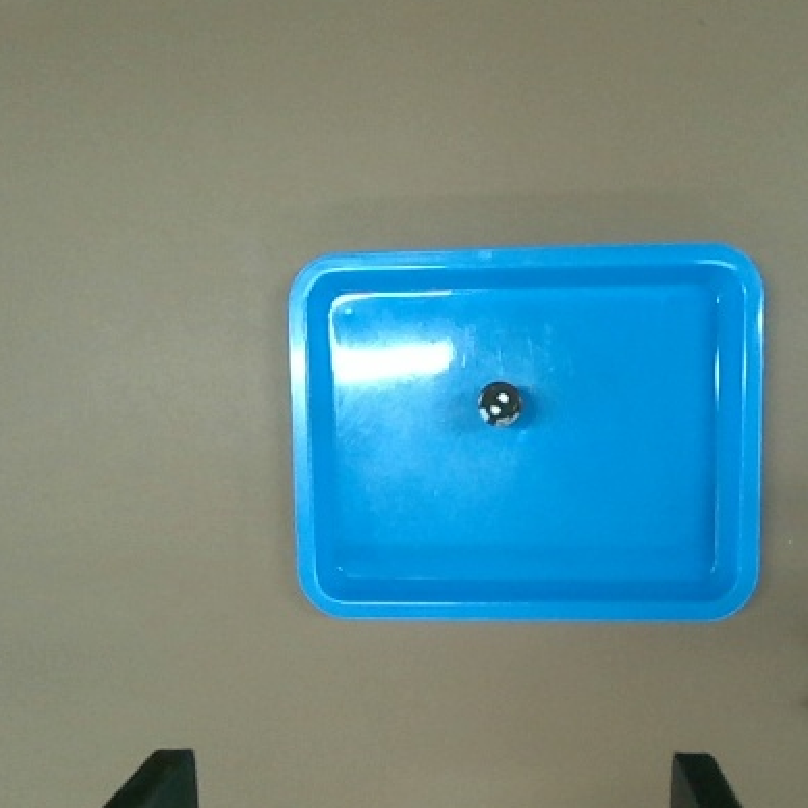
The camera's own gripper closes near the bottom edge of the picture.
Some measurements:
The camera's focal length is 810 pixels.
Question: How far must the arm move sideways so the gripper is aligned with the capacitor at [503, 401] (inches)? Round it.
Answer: 1 inch to the right or so.

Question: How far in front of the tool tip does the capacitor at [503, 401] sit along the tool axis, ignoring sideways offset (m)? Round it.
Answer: Around 0.40 meters forward.

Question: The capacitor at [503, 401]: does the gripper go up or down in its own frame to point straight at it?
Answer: Move the gripper up.

